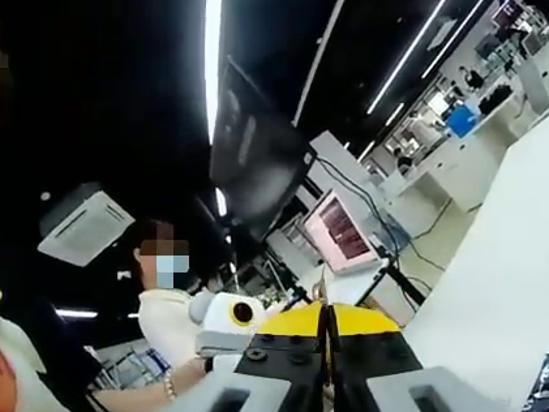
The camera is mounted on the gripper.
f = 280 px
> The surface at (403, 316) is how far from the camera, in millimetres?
1952 millimetres.
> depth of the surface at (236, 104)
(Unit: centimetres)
70.8 centimetres.
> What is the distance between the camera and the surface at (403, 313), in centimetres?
196.0 centimetres.
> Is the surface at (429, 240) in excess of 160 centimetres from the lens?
Yes.
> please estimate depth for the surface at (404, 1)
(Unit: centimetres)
283.5 centimetres.
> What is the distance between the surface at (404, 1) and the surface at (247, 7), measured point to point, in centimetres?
258.7 centimetres.
